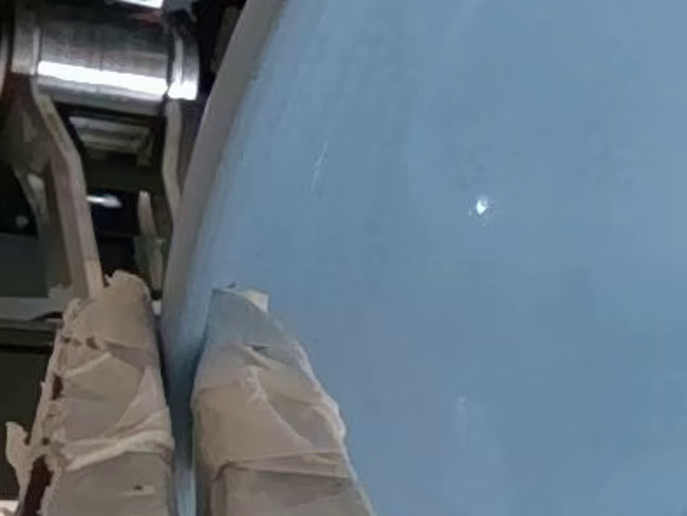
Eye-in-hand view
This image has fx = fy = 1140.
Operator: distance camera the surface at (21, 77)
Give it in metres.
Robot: about 0.884 m
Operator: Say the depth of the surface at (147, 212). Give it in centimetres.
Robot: about 92.0 cm
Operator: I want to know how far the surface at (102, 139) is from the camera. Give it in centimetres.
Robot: about 93.4 cm
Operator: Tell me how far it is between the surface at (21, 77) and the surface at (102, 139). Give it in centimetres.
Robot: about 8.6 cm
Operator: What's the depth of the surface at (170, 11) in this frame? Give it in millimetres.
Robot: about 907 mm
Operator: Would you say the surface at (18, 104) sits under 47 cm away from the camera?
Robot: no
